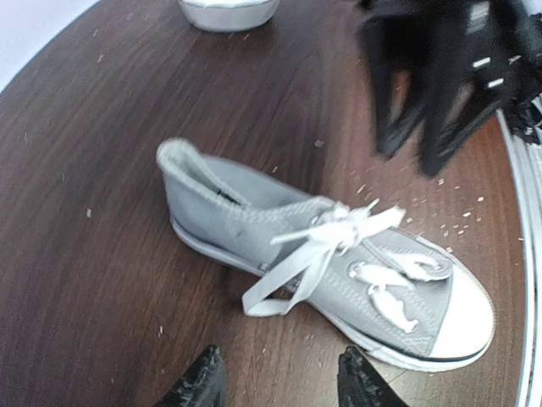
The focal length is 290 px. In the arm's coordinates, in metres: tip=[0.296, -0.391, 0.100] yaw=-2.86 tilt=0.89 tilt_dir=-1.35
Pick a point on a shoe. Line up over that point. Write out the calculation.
Shoe: at (398, 294)
Going straight down, the gripper lands at: (270, 352)
Gap right in the picture ≈ 0.068 m
Gap up in the picture ≈ 0.029 m
Picture right, in the arm's axes = (cos(yaw), sin(yaw)) = (cos(-2.86), sin(-2.86)) = (-0.961, -0.278)
Picture up, in the arm's axes = (-sin(yaw), cos(yaw)) = (0.278, -0.961)
Move = gap right * picture right + gap up * picture up = 0.068 * (-0.961, -0.278) + 0.029 * (0.278, -0.961) = (-0.057, -0.047) m
Target = tip + move = (0.296, -0.391) + (-0.057, -0.047) = (0.239, -0.438) m
Length of the move = sqrt((-0.057)^2 + (-0.047)^2) = 0.074 m
Already lined up (within 0.02 m)? 0.074 >= 0.02, so no
